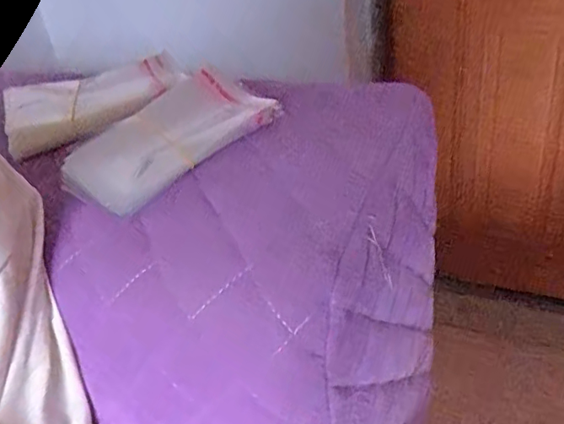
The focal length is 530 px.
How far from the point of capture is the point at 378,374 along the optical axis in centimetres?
26.0

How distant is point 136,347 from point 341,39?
0.814 feet

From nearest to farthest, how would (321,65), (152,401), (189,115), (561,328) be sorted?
(152,401), (189,115), (321,65), (561,328)

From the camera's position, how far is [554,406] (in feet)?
3.223

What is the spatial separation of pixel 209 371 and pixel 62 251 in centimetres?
9.2

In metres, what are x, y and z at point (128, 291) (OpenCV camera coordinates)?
(-0.066, 0.034, 0.228)

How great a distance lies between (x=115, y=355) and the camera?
0.781 ft

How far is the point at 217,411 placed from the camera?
0.218 m

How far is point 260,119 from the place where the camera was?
0.928 ft

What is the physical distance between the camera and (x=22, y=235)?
232 mm

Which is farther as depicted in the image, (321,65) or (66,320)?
(321,65)

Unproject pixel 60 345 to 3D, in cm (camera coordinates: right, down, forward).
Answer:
(-10.4, 6.3, 25.1)

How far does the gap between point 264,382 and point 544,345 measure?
991 mm

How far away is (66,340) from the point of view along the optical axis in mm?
251

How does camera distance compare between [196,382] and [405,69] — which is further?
[405,69]

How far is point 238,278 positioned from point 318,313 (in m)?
0.034

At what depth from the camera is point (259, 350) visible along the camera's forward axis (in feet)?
0.653

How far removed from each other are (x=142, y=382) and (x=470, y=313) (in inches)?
37.87

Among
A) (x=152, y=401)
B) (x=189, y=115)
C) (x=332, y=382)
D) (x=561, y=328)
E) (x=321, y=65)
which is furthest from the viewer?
(x=561, y=328)

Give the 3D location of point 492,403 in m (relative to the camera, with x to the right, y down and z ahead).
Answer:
(0.404, 0.366, 1.024)

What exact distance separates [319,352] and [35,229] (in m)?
0.139

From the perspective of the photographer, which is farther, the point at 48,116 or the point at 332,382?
the point at 48,116

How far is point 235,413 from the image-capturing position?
0.701 feet
